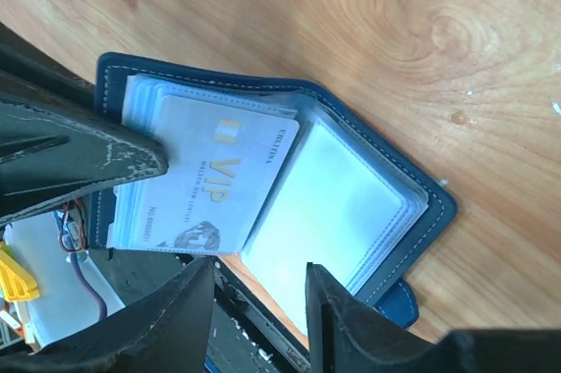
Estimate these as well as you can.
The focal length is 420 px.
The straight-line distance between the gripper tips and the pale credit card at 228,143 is 0.053 m.
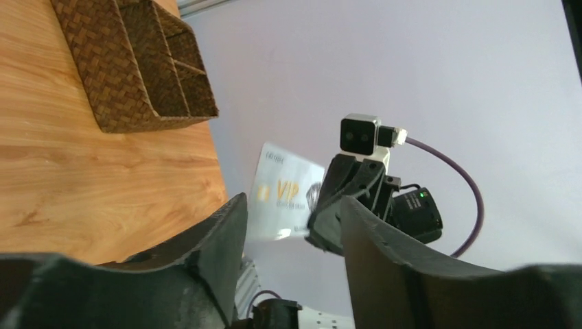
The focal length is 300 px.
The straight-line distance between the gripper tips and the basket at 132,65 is 0.325 m.
